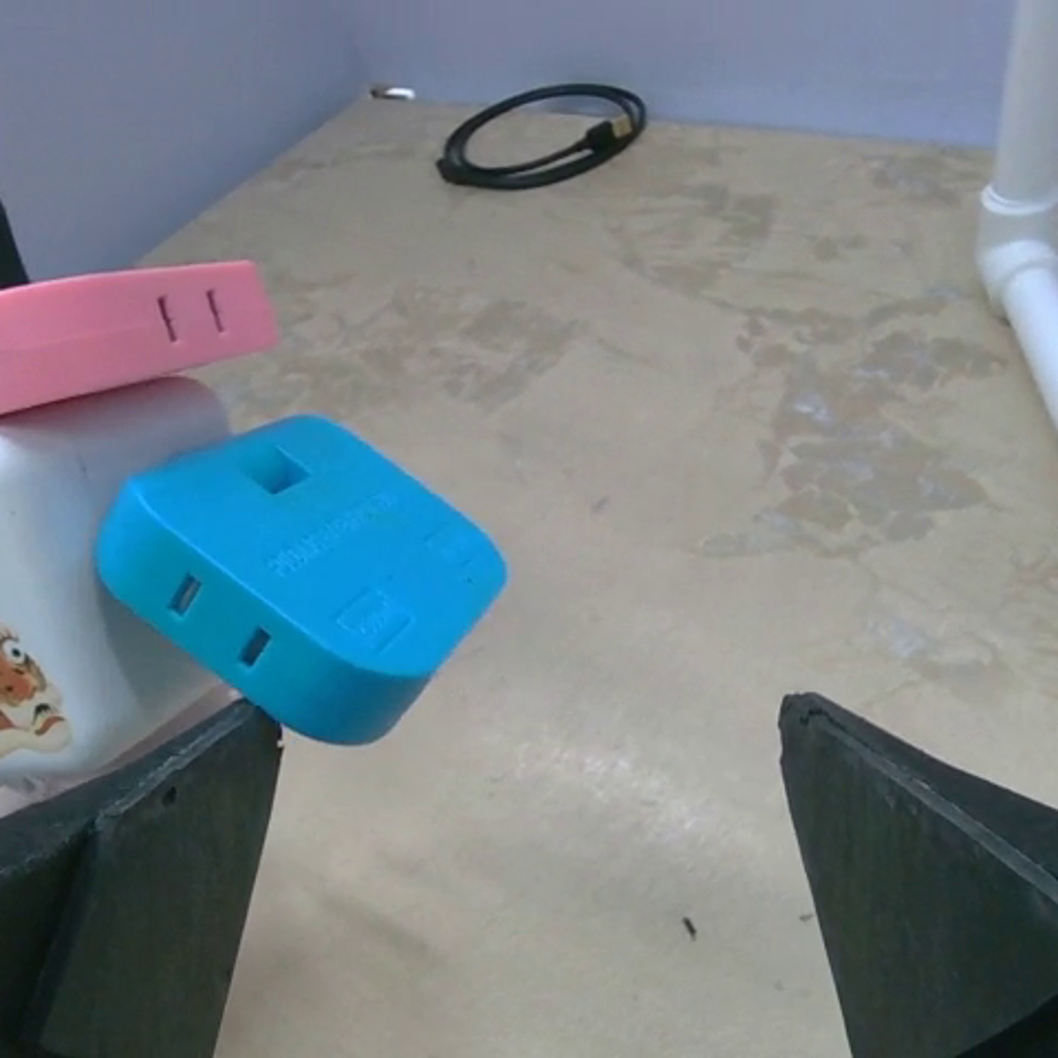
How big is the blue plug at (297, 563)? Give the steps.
Real size ~ 5.2 cm
Edges: (167, 465), (436, 667)
Size in the image = sqrt((436 - 167)**2 + (667 - 465)**2) = 336 px
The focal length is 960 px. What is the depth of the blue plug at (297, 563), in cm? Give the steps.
Depth = focal length * real size / size in the image = 960 * 5.2 / 336 = 14.9 cm
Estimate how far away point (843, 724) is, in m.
0.130
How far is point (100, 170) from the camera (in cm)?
69.5
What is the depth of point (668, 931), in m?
0.295
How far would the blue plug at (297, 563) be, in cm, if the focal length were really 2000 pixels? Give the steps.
Depth = focal length * real size / size in the image = 2000 * 5.2 / 336 = 31.0 cm
